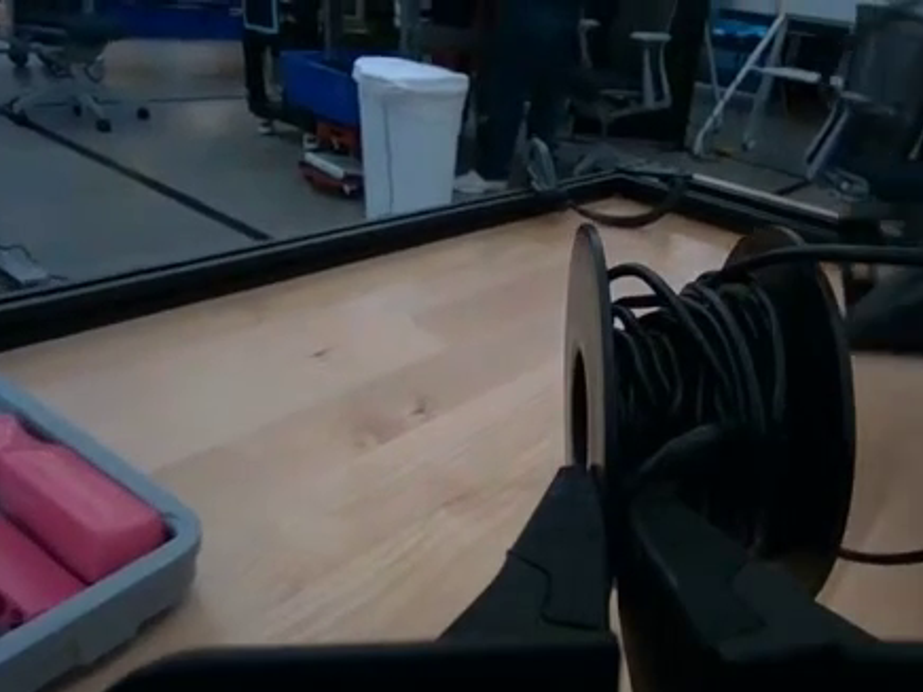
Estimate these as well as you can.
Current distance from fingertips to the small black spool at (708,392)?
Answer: 1.0 in
